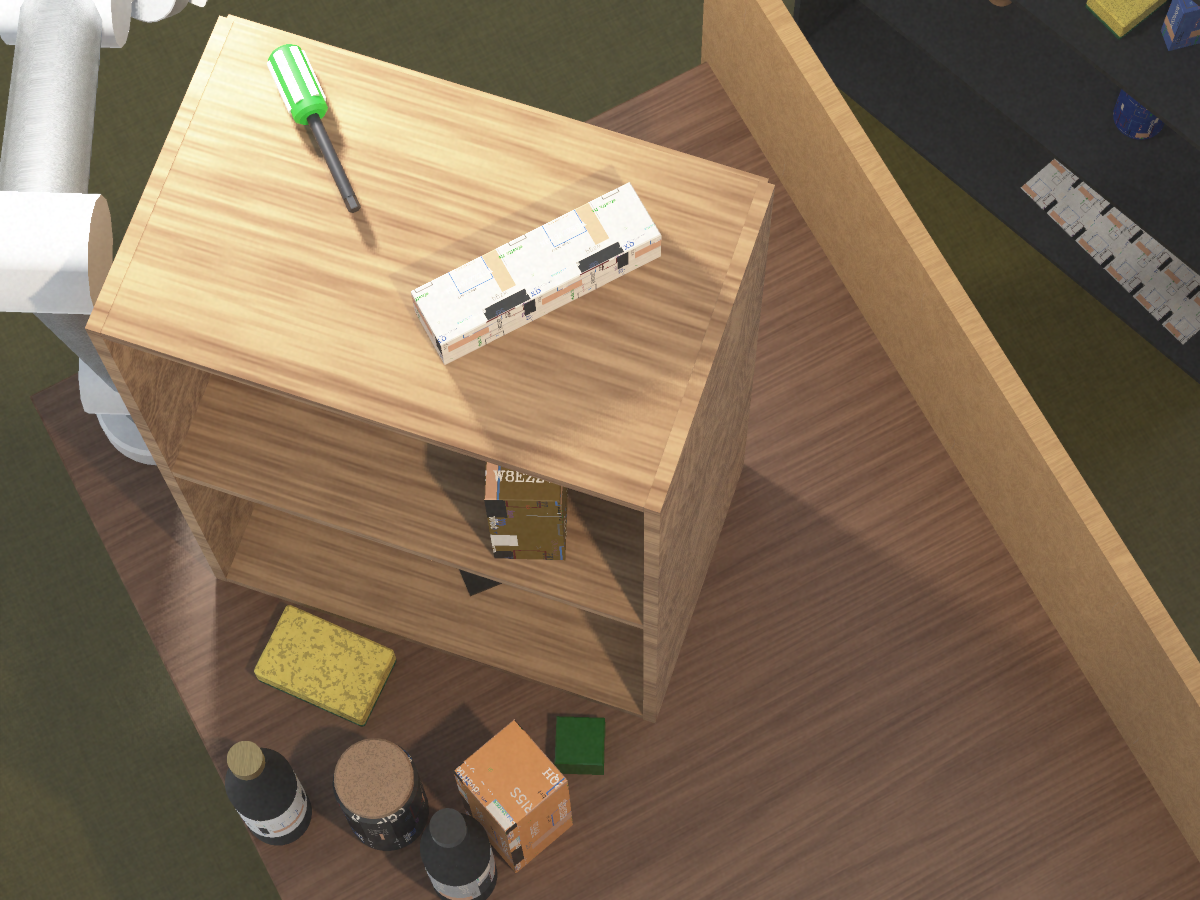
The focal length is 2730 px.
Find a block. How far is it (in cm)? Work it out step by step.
Pixel: (580, 745)
Edge pixels: (579, 773), (581, 717)
Size in the image = sqrt((581 - 579)^2 + (773 - 717)^2) = 56 px
True size: about 5.0 cm
Depth = focal length * true size / size in the image = 2730 * 5.0 / 56 = 243.8 cm
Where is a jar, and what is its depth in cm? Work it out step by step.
Pixel: (381, 794)
Edge pixels: (343, 813), (418, 775)
Size in the image = sqrt((418 - 343)^2 + (813 - 775)^2) = 84 px
True size: about 7.2 cm
Depth = focal length * true size / size in the image = 2730 * 7.2 / 84 = 234.0 cm
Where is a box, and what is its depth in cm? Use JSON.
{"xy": [515, 795], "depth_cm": 230.4}
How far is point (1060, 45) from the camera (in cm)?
337.2
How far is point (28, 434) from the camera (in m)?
3.509
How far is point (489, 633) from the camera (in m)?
2.541
